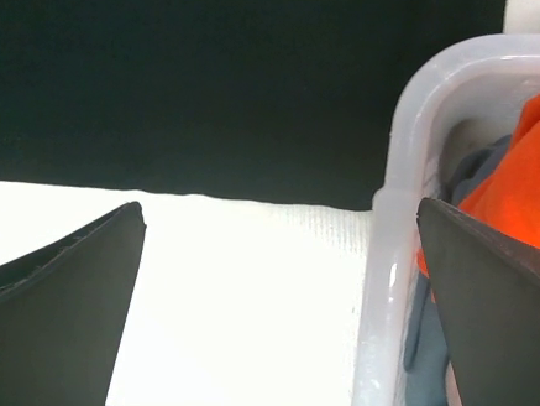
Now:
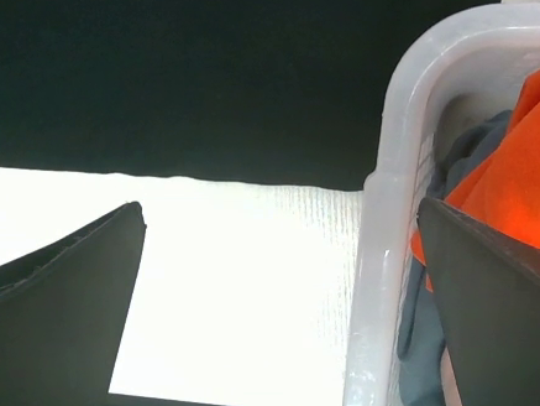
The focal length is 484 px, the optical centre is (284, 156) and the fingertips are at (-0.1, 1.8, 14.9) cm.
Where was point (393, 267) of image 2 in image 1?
[400, 281]
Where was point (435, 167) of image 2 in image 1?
[441, 188]
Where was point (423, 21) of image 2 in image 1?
[428, 49]
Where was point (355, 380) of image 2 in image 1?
[362, 389]
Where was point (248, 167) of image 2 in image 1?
[260, 184]
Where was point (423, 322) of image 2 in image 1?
[428, 334]
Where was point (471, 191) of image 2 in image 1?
[474, 206]
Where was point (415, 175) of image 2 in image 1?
[422, 192]
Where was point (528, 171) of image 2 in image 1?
[525, 187]
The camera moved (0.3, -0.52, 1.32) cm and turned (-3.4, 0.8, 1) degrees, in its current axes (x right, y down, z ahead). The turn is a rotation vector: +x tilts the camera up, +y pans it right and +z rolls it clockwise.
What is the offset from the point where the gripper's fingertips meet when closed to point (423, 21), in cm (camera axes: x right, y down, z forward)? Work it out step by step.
Same point in image 1: (428, 49)
Lens distortion: small
Without the rotation = (428, 49) rotated by (3.4, -0.8, -1) degrees = (421, 16)
Disparity in y = 16 - 21 = -5 px, too small to triangulate
Estimated depth ≈ 25.4 cm
Right of the camera = (x - centre x) × depth / focal length = (423 - 284) × 25.4 / 484 = 7.3 cm
Down from the camera = (y - centre y) × depth / focal length = (21 - 156) × 25.4 / 484 = -7.1 cm
From the fingertips = (right, down, depth) - fingertips = (7.3, -7.1, 25.4) - (-0.1, 1.8, 14.9) = (7.4, -8.9, 10.5) cm
Between the fingers? no
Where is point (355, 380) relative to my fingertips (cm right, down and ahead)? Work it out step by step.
Same point in image 1: (362, 389)
Lens distortion: small
Without the rotation = (362, 389) rotated by (3.4, -0.8, -1) degrees = (357, 353)
Disparity in y = 353 - 380 = -27 px
Pixels from centre = 353 - 156 = 197 px
Depth = (focal length × move down - pixels from centre × move ahead) / disparity = (484 × (-0.52) - 197 × 1.32) / (-27) = (-251.68 - 260.04) / (-27) = -511.72 / (-27) = 19.0 cm
Right of the camera = (x - centre x) × depth / focal length = (355 - 284) × 19.0 / 484 = 2.8 cm
Down from the camera = (y - centre y) × depth / focal length = (380 - 156) × 19.0 / 484 = 8.8 cm
From the fingertips = (right, down, depth) - fingertips = (2.8, 8.8, 19.0) - (-0.1, 1.8, 14.9) = (2.9, 7.0, 4.1) cm
Between the fingers? no
